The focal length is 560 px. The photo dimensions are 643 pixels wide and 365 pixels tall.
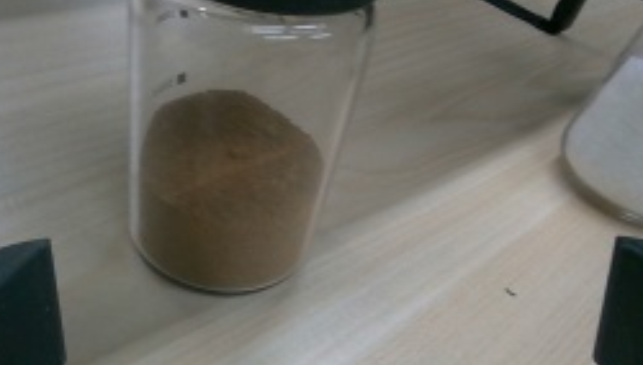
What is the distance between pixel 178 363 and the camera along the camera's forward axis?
6.00 inches

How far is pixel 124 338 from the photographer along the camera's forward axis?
15.4cm

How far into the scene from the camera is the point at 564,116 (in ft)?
1.104

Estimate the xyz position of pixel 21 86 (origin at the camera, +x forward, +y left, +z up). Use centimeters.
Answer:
(23.8, 13.2, 4.2)

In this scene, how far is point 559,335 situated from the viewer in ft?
0.646

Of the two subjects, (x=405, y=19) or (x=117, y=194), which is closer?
(x=117, y=194)

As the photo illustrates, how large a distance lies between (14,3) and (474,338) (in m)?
0.287

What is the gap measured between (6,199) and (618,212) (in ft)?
0.820

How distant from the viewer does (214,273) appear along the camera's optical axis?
0.553 feet

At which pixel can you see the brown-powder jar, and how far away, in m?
(248, 122), 0.141 m

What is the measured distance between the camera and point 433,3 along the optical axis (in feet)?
1.463

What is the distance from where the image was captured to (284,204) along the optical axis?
160 millimetres

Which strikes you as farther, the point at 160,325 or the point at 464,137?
the point at 464,137

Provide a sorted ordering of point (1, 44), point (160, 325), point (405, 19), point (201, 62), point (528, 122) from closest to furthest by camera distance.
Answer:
point (201, 62), point (160, 325), point (1, 44), point (528, 122), point (405, 19)

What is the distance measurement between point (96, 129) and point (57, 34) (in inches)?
3.46

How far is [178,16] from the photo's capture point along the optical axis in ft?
0.432

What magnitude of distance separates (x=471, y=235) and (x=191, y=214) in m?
0.123

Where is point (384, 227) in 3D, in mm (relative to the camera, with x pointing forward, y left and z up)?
(222, -24, -18)
